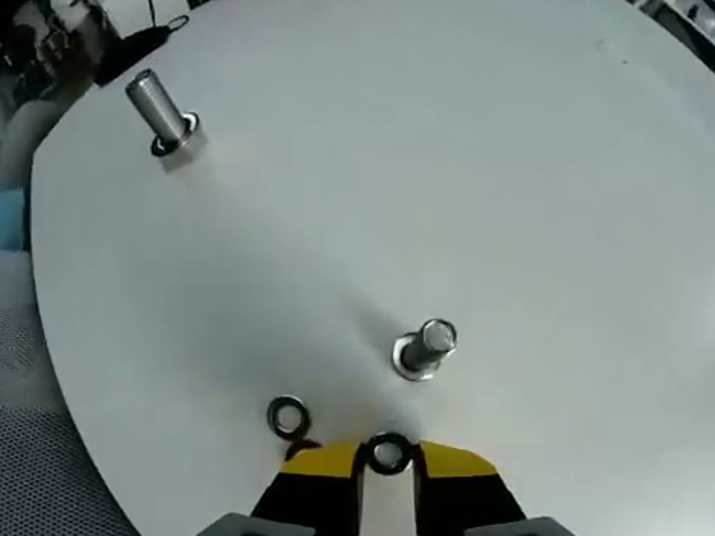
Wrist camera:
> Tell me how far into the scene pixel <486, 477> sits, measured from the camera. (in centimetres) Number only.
7
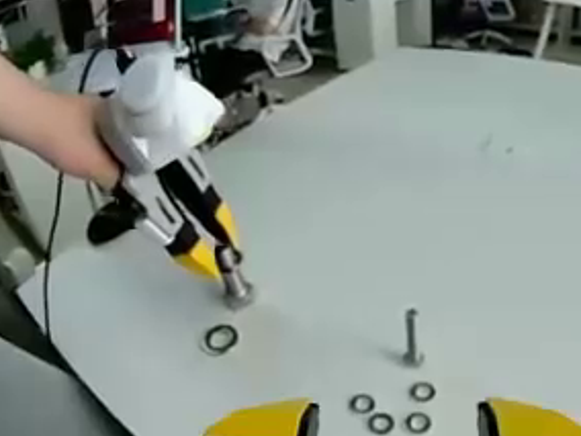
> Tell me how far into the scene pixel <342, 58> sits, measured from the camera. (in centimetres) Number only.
371
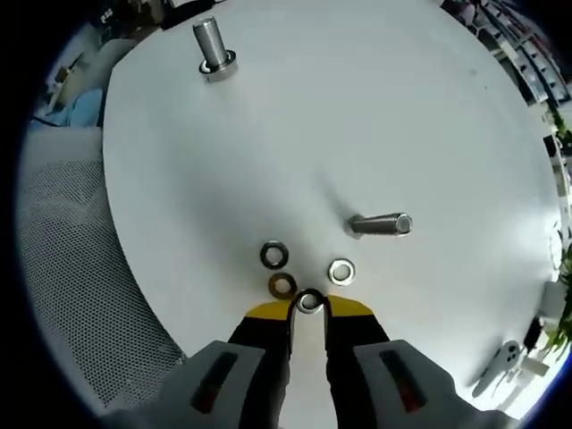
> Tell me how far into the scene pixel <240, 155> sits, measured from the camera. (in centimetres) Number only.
12
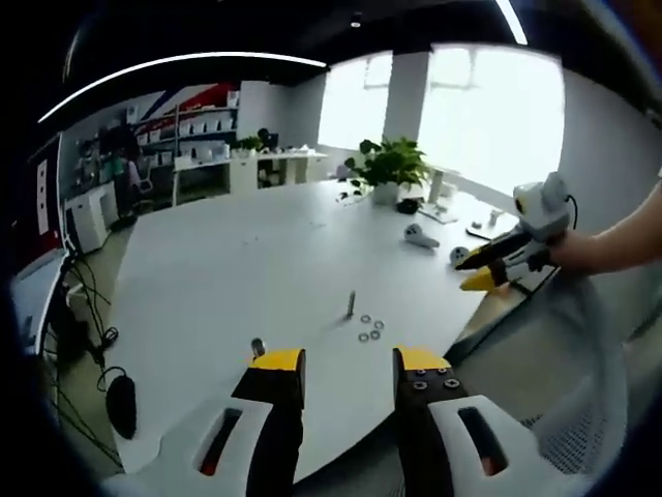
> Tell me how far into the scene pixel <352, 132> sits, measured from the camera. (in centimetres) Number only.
349
